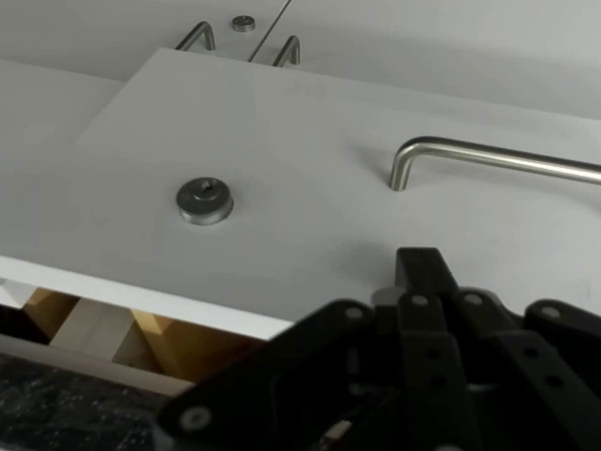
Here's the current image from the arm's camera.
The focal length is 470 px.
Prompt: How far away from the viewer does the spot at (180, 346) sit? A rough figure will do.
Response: Roughly 11 in from the viewpoint.

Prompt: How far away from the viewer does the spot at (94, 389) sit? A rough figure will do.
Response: Roughly 9 in from the viewpoint.

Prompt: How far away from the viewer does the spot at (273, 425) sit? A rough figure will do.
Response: Roughly 3 in from the viewpoint.

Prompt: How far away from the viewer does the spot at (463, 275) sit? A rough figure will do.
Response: Roughly 8 in from the viewpoint.

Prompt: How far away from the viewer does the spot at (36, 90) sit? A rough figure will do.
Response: Roughly 13 in from the viewpoint.

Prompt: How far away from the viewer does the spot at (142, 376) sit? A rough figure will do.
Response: Roughly 10 in from the viewpoint.

